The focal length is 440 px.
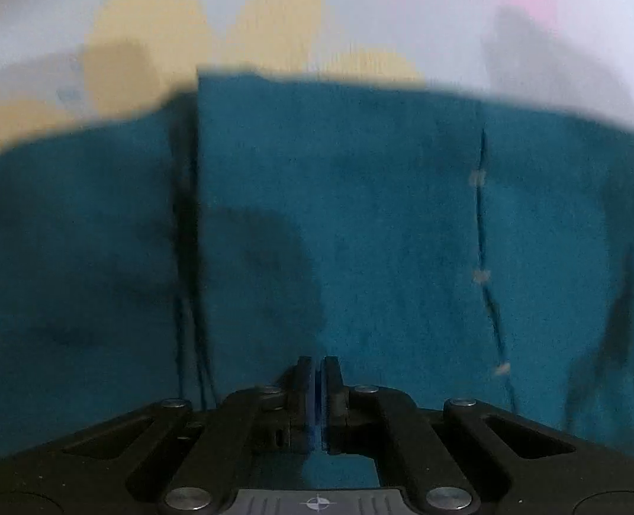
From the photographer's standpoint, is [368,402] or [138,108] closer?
[368,402]

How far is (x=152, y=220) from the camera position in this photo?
6.32 inches

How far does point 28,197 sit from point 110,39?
10.5cm

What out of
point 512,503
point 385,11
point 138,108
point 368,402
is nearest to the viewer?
point 512,503

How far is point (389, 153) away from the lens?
17.7 centimetres

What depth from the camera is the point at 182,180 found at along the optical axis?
0.165m

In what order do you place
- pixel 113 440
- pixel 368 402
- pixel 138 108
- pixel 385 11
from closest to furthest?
pixel 113 440
pixel 368 402
pixel 138 108
pixel 385 11

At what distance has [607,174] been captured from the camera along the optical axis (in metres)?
0.205

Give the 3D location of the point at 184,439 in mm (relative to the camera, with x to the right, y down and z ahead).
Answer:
(-28, 38, 83)

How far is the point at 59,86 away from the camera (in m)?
0.185

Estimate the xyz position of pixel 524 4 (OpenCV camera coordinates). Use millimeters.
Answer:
(154, -189, 261)

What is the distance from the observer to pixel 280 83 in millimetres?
176

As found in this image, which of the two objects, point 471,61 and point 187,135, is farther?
point 471,61

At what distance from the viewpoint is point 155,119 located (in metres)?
0.170

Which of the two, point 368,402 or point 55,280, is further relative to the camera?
point 55,280

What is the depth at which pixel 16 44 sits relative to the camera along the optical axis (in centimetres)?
18.9

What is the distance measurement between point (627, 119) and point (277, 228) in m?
0.261

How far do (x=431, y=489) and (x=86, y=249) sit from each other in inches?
5.76

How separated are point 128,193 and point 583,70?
296 millimetres

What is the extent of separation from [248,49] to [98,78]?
0.259ft

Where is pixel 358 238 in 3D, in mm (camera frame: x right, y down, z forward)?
(16, -8, 172)

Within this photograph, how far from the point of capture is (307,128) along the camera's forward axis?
17.1 centimetres

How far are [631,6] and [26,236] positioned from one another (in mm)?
522
